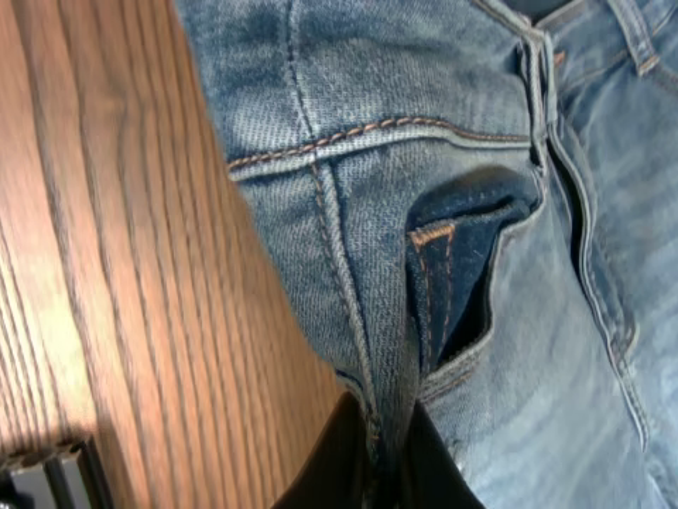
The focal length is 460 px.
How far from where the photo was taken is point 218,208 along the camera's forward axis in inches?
8.69

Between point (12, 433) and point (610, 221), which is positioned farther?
point (610, 221)

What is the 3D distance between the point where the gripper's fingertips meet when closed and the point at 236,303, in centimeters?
14.7

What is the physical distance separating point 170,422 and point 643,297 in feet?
0.904

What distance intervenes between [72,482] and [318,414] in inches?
4.59

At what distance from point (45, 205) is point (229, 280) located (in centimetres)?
8.3

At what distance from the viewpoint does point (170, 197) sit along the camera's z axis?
217 mm

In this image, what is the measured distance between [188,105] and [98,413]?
15.2 centimetres

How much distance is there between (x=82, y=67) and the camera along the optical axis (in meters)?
0.203

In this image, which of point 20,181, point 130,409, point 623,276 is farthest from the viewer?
point 623,276

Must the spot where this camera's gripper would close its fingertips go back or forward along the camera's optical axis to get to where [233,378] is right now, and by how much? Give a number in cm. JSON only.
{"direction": "forward", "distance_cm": 14.2}

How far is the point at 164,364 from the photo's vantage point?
231mm

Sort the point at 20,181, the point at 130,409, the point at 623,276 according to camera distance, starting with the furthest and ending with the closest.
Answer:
1. the point at 623,276
2. the point at 130,409
3. the point at 20,181

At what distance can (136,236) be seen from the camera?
0.715ft

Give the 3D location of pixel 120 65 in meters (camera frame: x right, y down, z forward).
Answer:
(-0.093, -0.081, 0.205)

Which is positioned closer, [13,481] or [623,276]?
[13,481]

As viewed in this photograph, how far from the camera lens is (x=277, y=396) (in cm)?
24.1

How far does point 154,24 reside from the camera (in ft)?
0.668

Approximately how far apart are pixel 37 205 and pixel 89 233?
0.076 feet

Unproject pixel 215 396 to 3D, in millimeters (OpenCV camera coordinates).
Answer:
(-62, 72, 237)

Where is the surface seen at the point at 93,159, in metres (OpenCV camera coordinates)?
(-0.106, -0.042, 0.210)

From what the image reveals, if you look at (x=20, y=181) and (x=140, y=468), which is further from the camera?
(x=140, y=468)

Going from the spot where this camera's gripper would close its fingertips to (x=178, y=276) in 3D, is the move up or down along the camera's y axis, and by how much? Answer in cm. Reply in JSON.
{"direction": "up", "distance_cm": 2.4}

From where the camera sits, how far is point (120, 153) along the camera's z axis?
211 mm

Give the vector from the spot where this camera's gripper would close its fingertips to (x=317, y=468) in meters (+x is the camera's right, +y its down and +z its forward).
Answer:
(-0.011, -0.004, -0.031)

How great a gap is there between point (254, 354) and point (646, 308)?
9.12 inches

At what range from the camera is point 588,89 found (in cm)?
23.2
